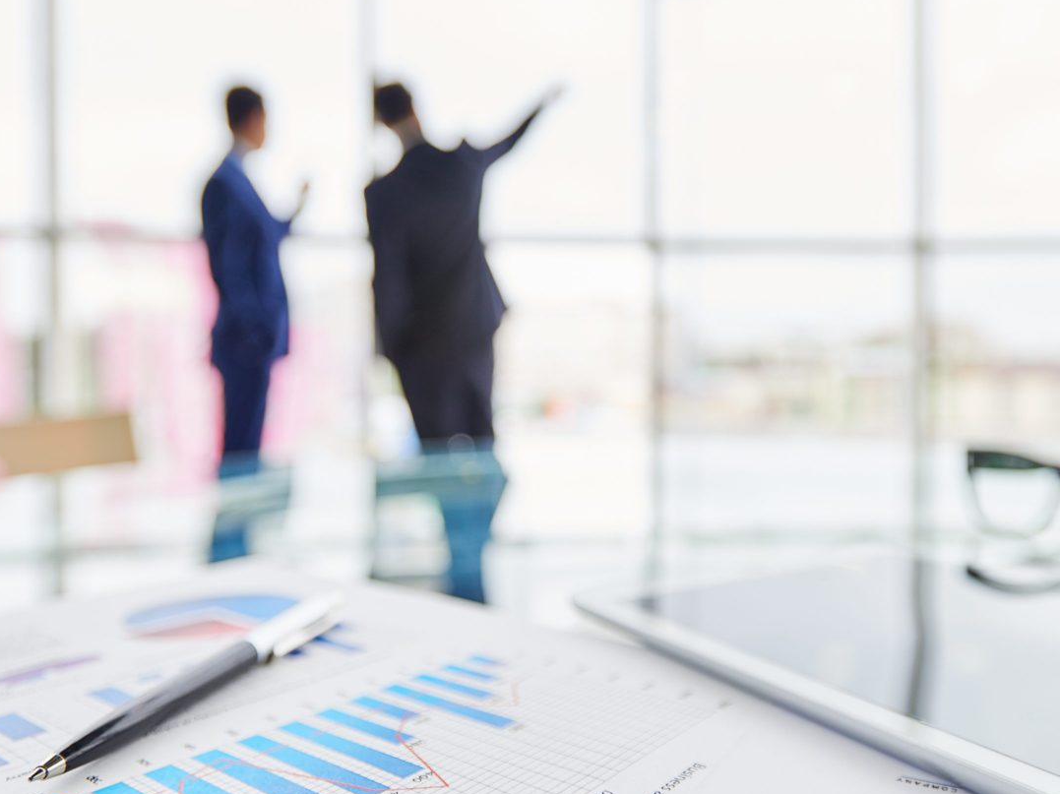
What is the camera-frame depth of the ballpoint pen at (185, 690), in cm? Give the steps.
Opposite edges: (31, 780), (337, 603)
Actual span across the view ≈ 15.8 cm
Span in pixels = sqrt((337 - 31)^2 + (780 - 603)^2) = 354 px
Focal length ≈ 810 px
Depth = focal length * actual span / span in pixels = 810 * 15.8 / 354 = 36.2 cm
